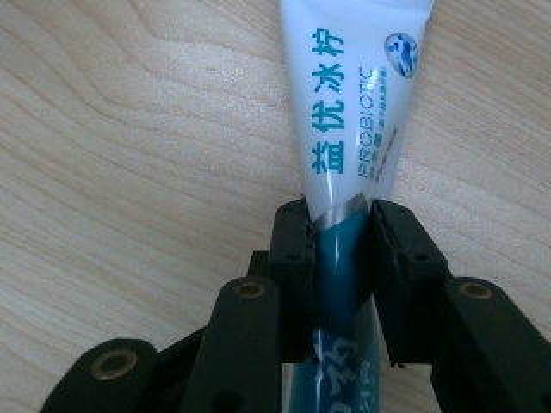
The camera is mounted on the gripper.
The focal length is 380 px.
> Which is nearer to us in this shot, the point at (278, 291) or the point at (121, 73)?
Should be the point at (278, 291).
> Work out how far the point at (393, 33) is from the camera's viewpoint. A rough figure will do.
84 mm, roughly.
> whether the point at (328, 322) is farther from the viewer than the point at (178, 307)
No.
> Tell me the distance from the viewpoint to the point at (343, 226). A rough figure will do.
87 mm or so.
